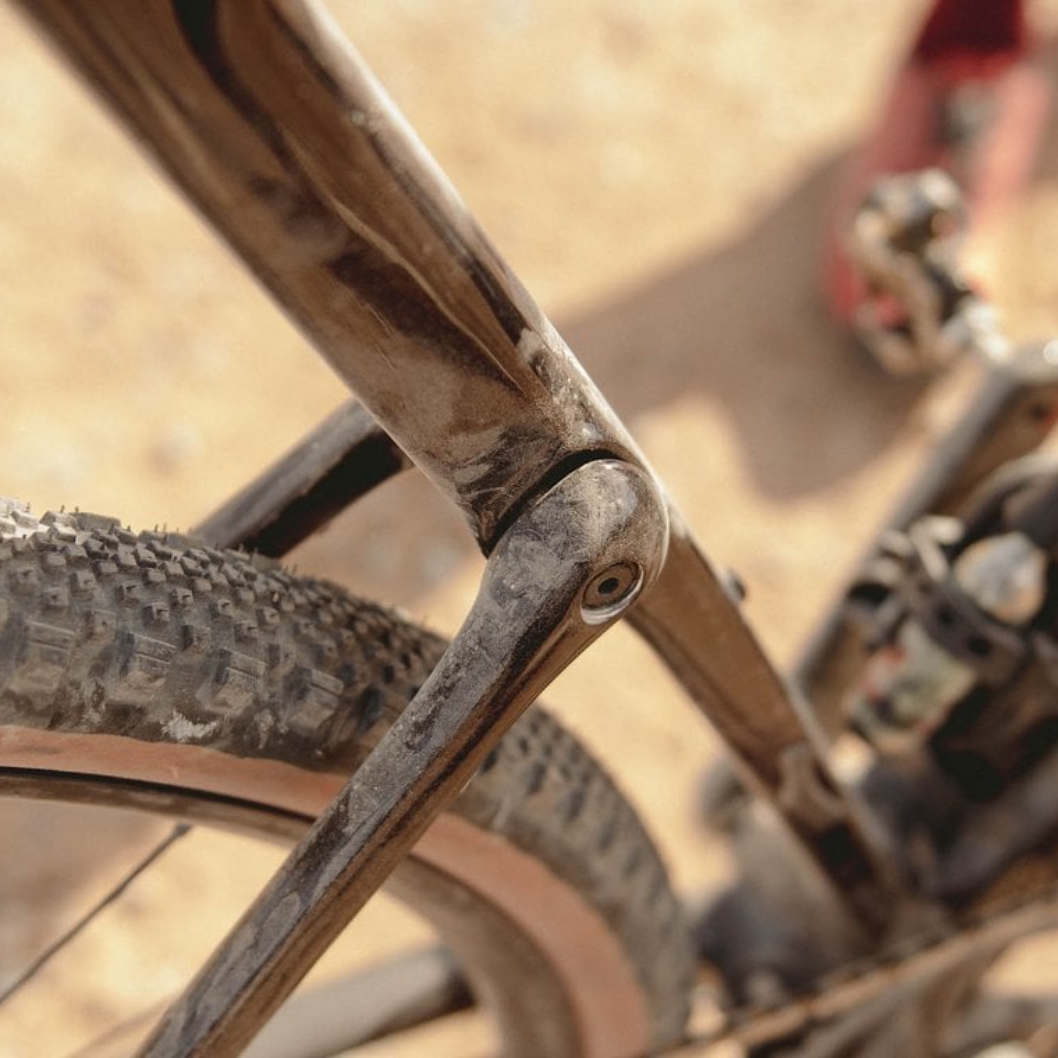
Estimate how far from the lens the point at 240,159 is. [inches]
19 inches

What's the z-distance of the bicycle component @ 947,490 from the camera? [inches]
30 inches

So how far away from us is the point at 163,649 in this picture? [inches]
21 inches

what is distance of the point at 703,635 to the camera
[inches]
24 inches

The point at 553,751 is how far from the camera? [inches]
24 inches

